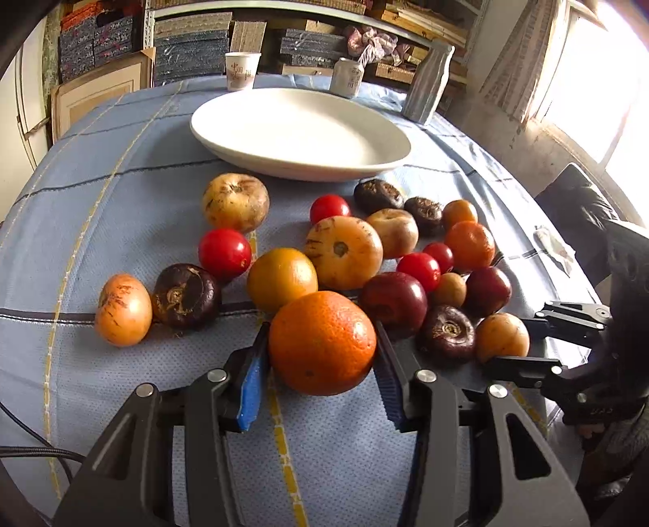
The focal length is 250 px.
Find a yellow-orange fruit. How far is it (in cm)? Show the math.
Location: (282, 279)
Edge pixels: (248, 294), (311, 261)
Span in the image = sqrt((311 - 248)^2 + (294 - 261)^2) = 71 px
True span: about 3.7 cm
Depth = focal length * true span / span in the image = 250 * 3.7 / 71 = 13.0 cm
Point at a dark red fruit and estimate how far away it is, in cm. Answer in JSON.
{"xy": [394, 304], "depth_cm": 12.5}
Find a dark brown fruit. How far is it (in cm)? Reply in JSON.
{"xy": [185, 296], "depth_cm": 11.4}
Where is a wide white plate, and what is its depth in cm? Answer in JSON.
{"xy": [300, 134], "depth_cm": 27.4}
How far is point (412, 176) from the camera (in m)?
0.28
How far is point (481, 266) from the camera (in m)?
0.17
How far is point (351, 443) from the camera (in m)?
0.10
